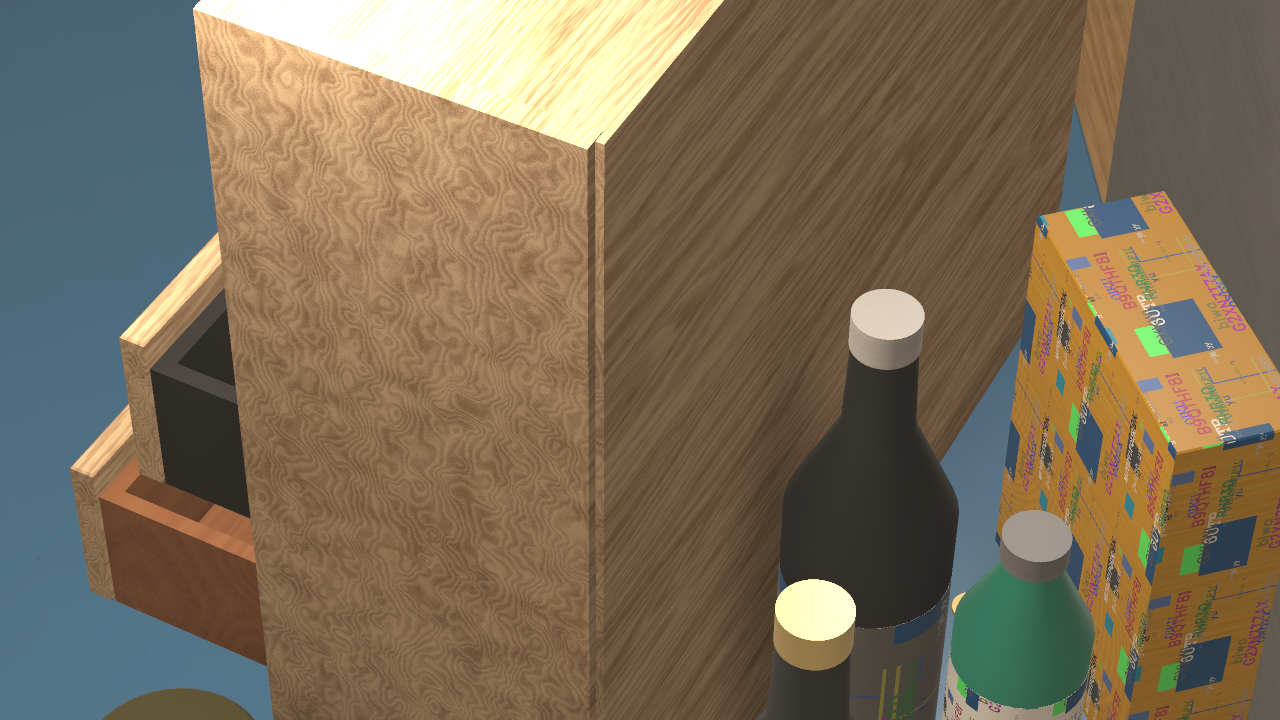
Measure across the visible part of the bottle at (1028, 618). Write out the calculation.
True size: about 6.0 cm
Edges: (956, 610), (1094, 627)
Size in the image = sqrt((1094 - 956)^2 + (627 - 610)^2) = 139 px
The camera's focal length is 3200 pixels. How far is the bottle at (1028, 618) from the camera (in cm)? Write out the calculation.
Distance from the camera = focal length * true size / size in the image = 3200 * 6.0 / 139 = 138.1 cm
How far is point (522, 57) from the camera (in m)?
1.111
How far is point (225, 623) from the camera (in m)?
1.409
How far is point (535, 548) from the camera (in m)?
1.232
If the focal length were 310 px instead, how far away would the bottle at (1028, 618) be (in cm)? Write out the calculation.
Distance from the camera = focal length * true size / size in the image = 310 * 6.0 / 139 = 13.4 cm
